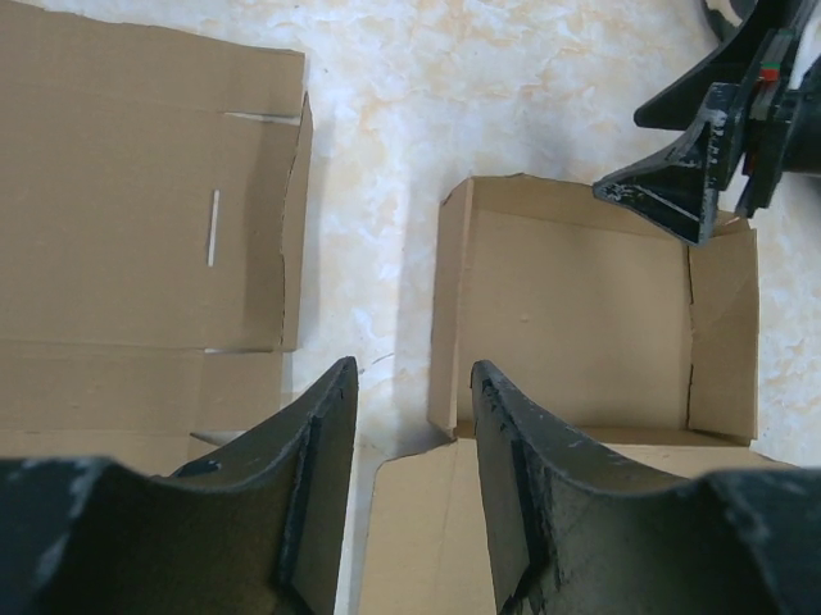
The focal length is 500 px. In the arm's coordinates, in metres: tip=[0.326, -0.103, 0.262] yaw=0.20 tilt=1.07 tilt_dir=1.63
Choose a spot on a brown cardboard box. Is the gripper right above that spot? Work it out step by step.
Brown cardboard box: at (155, 180)
Where the gripper would land: (344, 390)
Offset right in the picture ≈ -0.144 m
Offset up in the picture ≈ 0.153 m
Picture right, in the arm's axes = (cos(yaw), sin(yaw)) = (cos(0.20), sin(0.20)) = (0.980, 0.199)
Picture up, in the arm's axes = (-sin(yaw), cos(yaw)) = (-0.199, 0.980)
Move = offset right × picture right + offset up × picture up = -0.144 × (0.980, 0.199) + 0.153 × (-0.199, 0.980) = (-0.172, 0.121) m
Target = tip + move = (0.326, -0.103) + (-0.172, 0.121) = (0.154, 0.018) m
Length of the move = √((-0.172)² + 0.121²) = 0.210 m
Lined up (within 0.02 m)? 0.210 ≥ 0.02, so no
